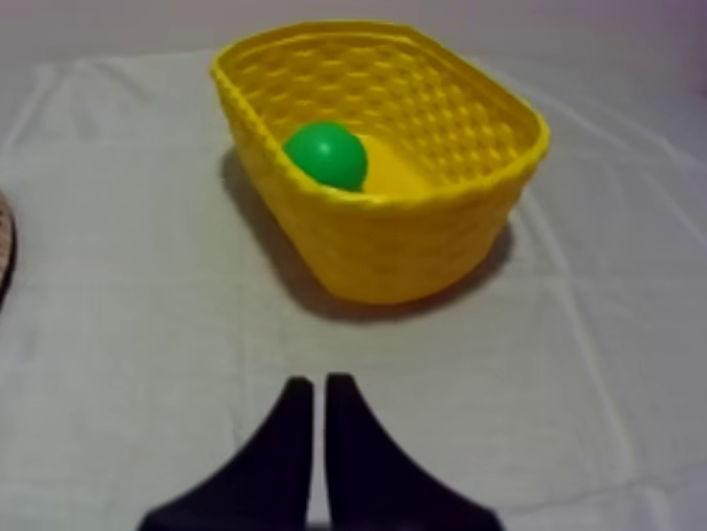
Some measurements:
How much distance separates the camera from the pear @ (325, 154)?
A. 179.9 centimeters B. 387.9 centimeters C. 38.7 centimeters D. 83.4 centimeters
C.
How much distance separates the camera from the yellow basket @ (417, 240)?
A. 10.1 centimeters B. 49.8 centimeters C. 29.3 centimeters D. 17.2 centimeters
C.
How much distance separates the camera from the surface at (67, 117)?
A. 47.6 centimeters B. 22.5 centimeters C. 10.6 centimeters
A.
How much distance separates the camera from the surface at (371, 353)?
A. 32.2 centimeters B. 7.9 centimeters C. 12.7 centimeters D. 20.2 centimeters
A.
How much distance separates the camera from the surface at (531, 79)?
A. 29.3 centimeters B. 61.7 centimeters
B.
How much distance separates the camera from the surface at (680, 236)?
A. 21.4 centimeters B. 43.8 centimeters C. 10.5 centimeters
B.
